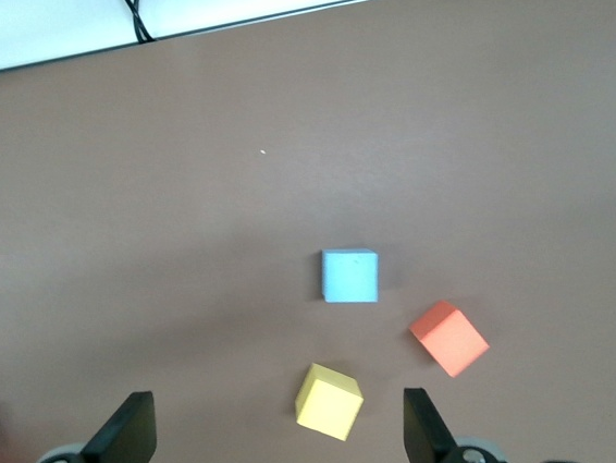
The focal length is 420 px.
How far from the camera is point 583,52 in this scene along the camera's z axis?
56.3cm

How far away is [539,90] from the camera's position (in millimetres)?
562

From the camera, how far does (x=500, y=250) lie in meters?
0.570

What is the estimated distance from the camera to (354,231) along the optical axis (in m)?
0.557

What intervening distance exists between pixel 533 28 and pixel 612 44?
0.358ft

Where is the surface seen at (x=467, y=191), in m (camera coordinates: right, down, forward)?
(0.213, -0.054, 0.564)

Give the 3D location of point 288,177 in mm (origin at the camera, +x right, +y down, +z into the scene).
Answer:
(-25, -70, 549)

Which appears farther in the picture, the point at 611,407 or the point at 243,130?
the point at 611,407

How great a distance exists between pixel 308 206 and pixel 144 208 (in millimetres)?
212

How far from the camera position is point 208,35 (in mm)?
536

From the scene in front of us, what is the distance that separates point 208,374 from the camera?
55.6cm

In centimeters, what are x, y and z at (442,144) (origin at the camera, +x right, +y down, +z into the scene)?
(17.8, -11.5, 55.9)

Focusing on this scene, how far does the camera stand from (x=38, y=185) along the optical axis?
1.751ft

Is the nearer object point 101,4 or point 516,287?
point 101,4

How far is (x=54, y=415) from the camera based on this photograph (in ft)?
1.795

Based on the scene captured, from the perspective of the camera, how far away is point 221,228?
0.548 meters

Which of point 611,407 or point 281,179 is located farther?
point 611,407

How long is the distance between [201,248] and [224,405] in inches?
8.42

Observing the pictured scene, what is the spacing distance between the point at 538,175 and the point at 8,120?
2.272ft

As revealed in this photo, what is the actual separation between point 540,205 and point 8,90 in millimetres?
706

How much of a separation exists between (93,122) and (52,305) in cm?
24.2
